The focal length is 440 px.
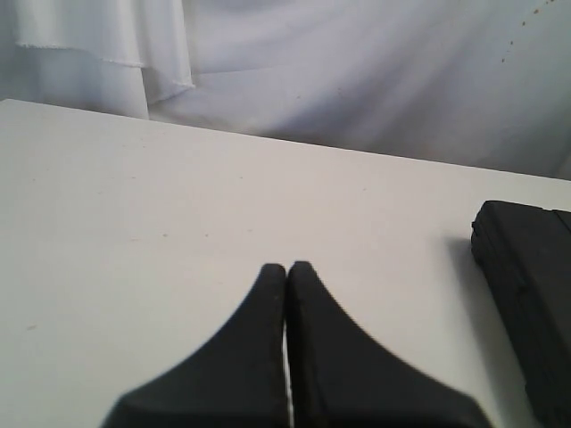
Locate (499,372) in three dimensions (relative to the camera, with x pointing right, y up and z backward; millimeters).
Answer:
(168, -139, -345)

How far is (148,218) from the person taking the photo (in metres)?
0.476

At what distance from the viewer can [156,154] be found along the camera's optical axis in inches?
24.05

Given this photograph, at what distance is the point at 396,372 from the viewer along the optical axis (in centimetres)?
6.7

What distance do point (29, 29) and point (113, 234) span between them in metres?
0.494

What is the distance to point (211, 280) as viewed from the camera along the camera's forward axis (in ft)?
1.317

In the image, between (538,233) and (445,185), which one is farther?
(445,185)

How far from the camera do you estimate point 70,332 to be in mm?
338

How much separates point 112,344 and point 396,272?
265mm

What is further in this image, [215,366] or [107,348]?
[107,348]

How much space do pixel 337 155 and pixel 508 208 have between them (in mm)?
271

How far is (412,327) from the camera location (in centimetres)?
37.7

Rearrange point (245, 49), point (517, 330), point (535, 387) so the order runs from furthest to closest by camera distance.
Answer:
1. point (245, 49)
2. point (517, 330)
3. point (535, 387)

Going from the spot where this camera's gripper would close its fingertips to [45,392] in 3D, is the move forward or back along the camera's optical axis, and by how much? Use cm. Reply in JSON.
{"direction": "forward", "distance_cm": 17.4}

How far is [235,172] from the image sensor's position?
1.936 feet

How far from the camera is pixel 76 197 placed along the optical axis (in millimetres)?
498

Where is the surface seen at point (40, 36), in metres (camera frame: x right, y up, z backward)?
(-0.409, 0.266, -0.746)

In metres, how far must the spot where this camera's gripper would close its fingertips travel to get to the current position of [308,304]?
0.029

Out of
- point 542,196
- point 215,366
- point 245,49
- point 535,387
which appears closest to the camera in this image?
point 215,366

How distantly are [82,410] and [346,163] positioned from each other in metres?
0.466

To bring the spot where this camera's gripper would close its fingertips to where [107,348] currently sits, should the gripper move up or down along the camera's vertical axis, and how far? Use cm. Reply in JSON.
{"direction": "down", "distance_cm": 8.2}

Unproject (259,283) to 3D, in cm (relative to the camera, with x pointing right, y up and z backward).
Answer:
(-0.6, -2.1, -10.2)

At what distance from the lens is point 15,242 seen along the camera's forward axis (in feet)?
1.382

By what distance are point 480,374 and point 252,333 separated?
0.325 meters

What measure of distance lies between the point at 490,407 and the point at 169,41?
727 millimetres

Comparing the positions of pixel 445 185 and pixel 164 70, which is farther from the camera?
pixel 164 70

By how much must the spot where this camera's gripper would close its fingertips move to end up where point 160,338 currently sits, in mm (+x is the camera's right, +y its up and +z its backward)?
(-97, -79, -221)
